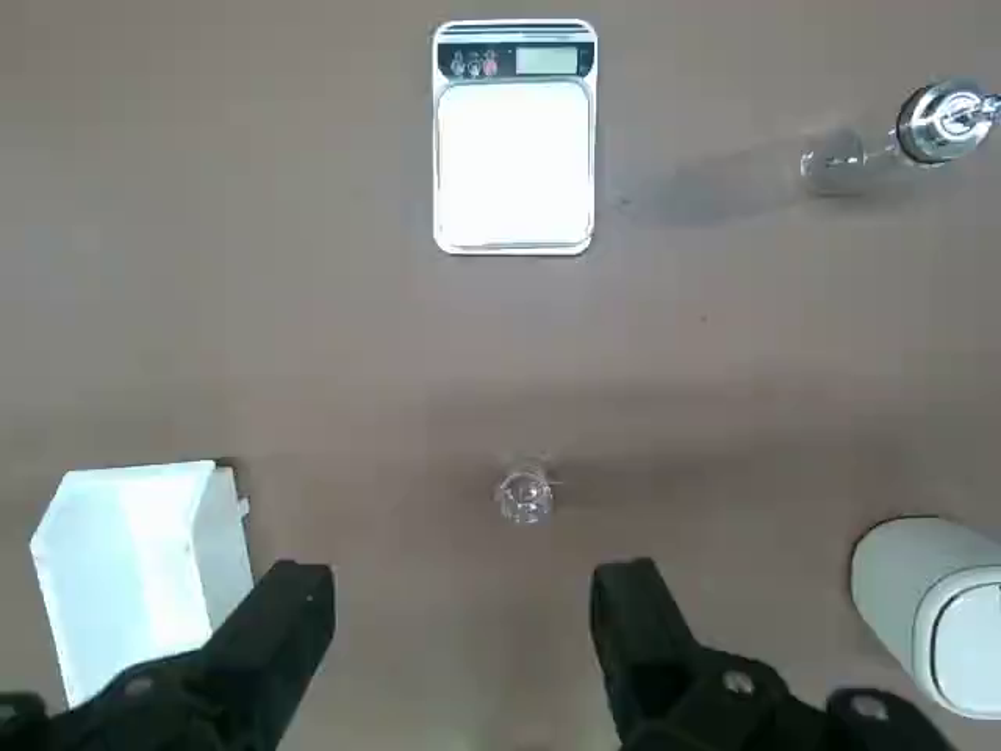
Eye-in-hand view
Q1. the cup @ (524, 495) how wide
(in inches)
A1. 2.3 inches

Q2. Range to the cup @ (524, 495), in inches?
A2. 24.9 inches

